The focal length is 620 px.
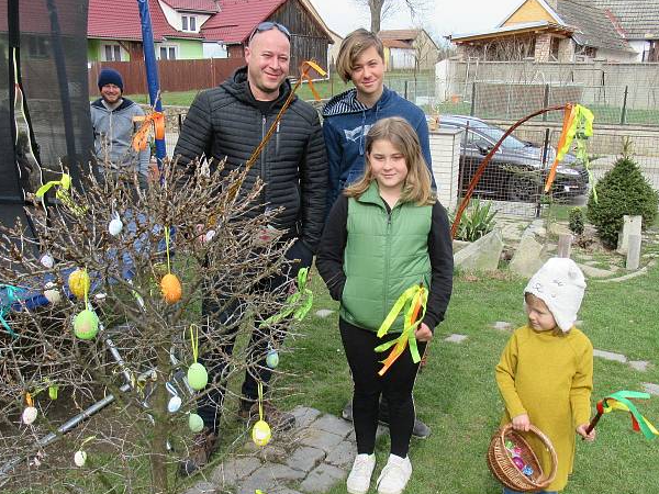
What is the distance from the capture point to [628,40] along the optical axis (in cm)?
3286

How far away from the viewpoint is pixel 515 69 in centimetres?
2128

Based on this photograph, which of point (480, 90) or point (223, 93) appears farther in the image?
point (480, 90)

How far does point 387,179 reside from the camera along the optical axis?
2614 millimetres

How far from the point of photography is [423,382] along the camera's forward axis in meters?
4.04

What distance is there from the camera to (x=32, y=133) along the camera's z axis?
3584 mm

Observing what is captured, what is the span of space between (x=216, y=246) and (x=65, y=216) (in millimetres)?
737

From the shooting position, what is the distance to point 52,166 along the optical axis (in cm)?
398

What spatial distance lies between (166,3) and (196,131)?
33487 millimetres

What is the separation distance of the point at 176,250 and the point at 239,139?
103cm

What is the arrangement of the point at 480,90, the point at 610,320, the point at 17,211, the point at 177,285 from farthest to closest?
the point at 480,90 → the point at 610,320 → the point at 17,211 → the point at 177,285

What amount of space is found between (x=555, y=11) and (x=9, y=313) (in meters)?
30.7

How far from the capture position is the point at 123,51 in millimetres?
28539

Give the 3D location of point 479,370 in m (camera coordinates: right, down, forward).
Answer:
(1.05, 0.86, 4.22)

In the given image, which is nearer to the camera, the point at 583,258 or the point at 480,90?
the point at 583,258

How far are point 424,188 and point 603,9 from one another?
3793 cm

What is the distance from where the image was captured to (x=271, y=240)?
2.25 meters

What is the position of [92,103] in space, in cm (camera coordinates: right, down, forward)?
(-215, -130, 583)

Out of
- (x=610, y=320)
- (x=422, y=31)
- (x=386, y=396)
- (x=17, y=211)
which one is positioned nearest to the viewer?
(x=386, y=396)

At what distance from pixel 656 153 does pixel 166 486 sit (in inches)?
693

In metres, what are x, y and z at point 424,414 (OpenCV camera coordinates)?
(0.57, 1.01, 3.64)

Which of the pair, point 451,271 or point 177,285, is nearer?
point 177,285

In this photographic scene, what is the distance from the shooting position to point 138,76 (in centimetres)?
2536
